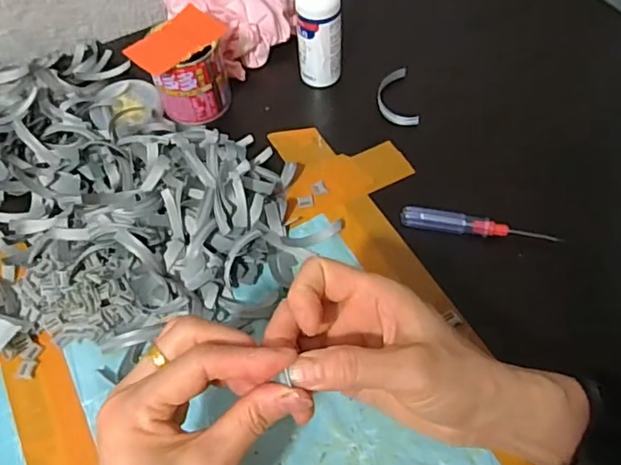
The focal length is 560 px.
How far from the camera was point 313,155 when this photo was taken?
495 mm

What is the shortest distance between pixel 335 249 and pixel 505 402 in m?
0.19

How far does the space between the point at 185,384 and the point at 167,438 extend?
0.081 ft

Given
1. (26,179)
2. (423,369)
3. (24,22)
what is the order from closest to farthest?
(423,369)
(26,179)
(24,22)

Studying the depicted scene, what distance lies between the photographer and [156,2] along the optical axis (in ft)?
1.94

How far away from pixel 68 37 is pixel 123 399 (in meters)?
0.46

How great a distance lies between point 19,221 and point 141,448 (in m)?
0.29

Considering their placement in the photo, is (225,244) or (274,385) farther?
(225,244)

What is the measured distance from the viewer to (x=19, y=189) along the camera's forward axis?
0.46 m

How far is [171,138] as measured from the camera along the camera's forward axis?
49.5cm

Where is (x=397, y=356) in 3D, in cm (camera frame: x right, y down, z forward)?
(4.1, 5.9, 26.5)

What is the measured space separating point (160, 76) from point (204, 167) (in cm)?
8.7

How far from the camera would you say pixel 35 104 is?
0.50 m

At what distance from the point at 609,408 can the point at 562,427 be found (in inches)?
1.00

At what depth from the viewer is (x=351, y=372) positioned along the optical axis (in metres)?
0.26

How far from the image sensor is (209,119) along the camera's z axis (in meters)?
0.52

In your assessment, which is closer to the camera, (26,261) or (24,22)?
(26,261)

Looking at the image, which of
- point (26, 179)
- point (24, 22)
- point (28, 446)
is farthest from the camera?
point (24, 22)

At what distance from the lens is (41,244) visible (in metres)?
0.45

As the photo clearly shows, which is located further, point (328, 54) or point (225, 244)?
point (328, 54)

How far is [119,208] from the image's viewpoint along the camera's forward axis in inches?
17.10

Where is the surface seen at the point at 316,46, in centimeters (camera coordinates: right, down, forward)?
(0.5, -16.7, 49.9)

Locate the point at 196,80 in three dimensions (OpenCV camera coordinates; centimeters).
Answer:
(-9.9, -13.1, 48.0)
